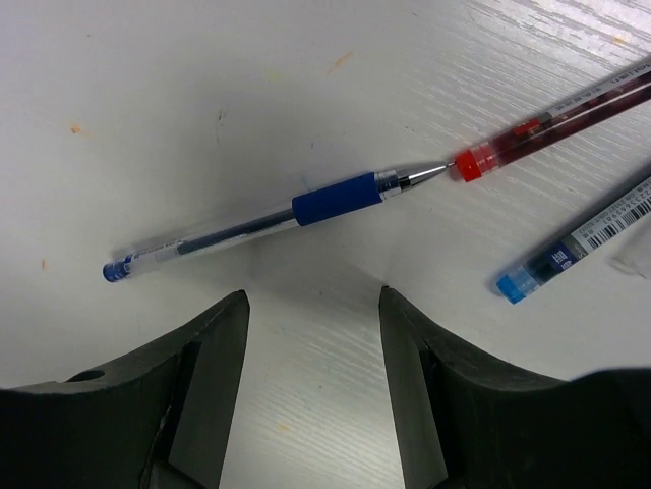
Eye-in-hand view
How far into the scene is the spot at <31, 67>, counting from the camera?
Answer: 5.5 in.
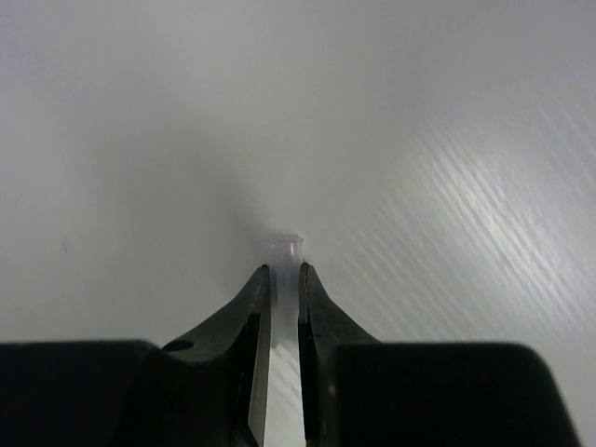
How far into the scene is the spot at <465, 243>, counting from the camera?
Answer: 5.6 in.
